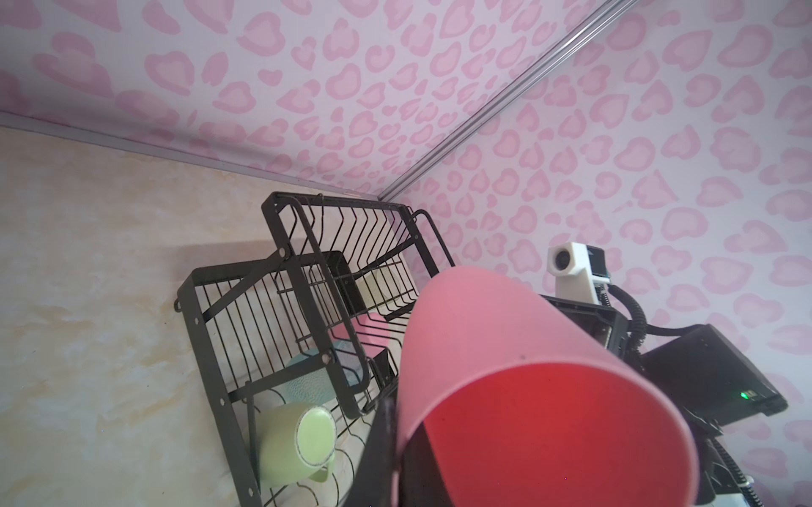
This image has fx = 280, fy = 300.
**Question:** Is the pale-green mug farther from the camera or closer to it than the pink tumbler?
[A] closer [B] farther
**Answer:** B

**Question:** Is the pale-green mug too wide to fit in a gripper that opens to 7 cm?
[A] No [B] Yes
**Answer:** B

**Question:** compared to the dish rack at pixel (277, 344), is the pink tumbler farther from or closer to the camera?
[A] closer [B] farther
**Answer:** A

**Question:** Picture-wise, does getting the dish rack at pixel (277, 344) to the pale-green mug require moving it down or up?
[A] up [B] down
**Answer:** B

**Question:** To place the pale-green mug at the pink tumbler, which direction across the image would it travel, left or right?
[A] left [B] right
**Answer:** B

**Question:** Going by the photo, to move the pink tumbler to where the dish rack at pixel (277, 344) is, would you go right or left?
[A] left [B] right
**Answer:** A

